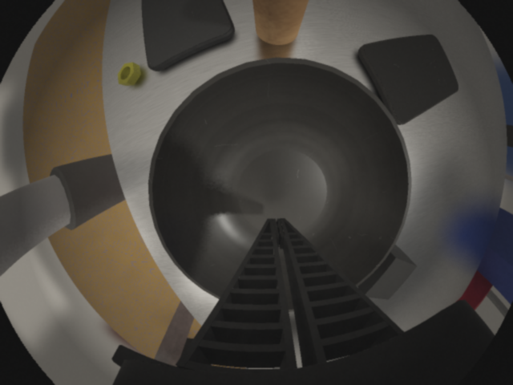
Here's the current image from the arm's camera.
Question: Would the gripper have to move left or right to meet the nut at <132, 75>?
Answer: left

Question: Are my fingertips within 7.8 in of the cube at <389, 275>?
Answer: Yes.

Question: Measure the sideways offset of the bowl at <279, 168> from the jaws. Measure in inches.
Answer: 0.1 right

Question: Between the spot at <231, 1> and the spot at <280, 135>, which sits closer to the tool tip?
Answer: spot at <280, 135>

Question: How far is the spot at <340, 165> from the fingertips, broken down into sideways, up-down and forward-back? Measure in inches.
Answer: 1.8 right, 1.4 up and 0.5 forward

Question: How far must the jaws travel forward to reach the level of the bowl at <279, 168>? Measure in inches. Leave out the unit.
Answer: 0.7

